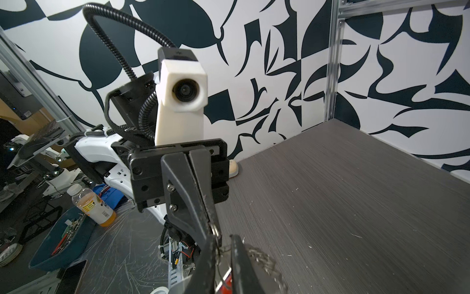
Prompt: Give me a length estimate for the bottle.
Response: 20.2 centimeters

